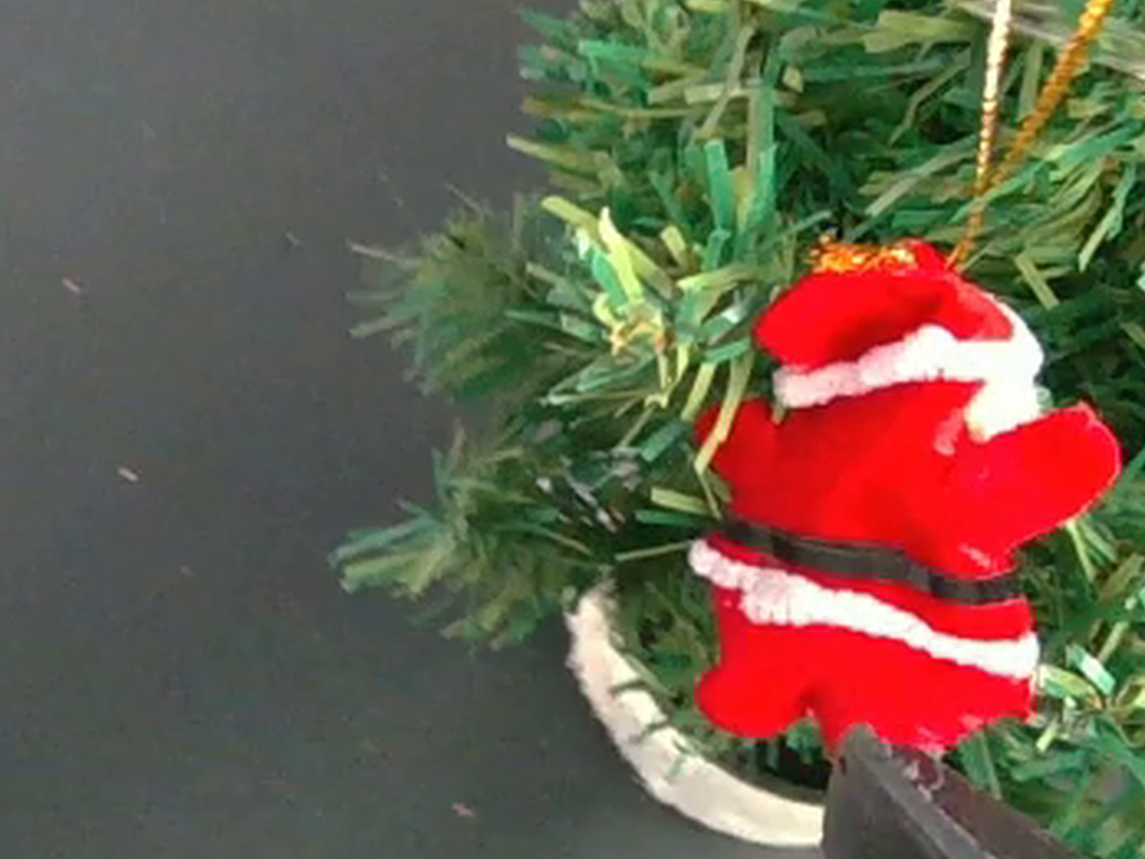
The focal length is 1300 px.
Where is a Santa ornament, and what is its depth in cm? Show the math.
Position in the image: (909, 462)
Edges: (727, 484), (1081, 510)
Span in the image = √((1081 - 727)² + (510 - 484)²) = 355 px
Actual span ≈ 3.6 cm
Depth = focal length · actual span / span in the image = 1300 · 3.6 / 355 = 13.2 cm
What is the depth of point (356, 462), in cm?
39.6
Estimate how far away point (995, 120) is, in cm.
11.7
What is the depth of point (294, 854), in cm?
33.7
